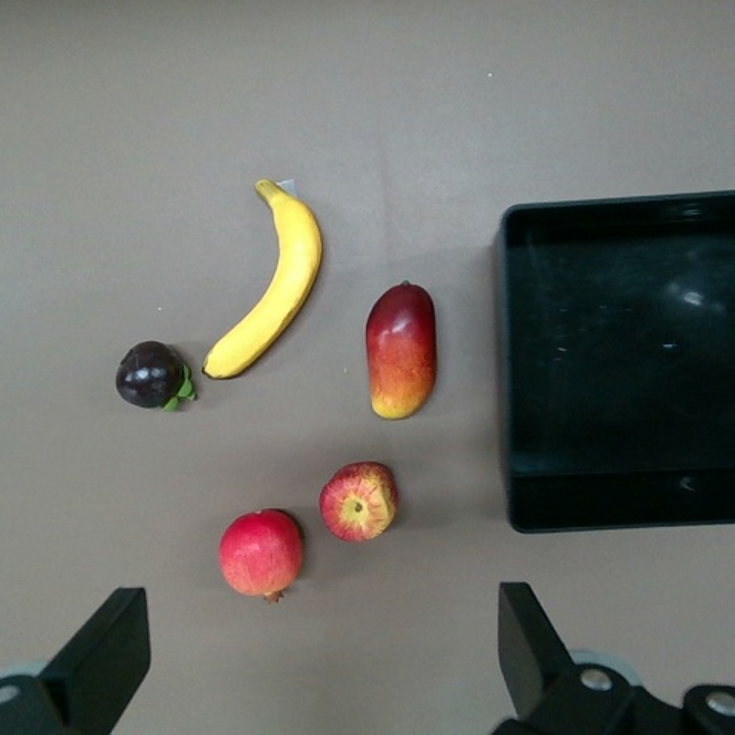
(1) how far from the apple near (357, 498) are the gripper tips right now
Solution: 36.3 cm
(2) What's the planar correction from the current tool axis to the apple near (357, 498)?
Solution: right by 0.3 cm; down by 7.9 cm
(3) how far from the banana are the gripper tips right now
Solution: 40.1 cm
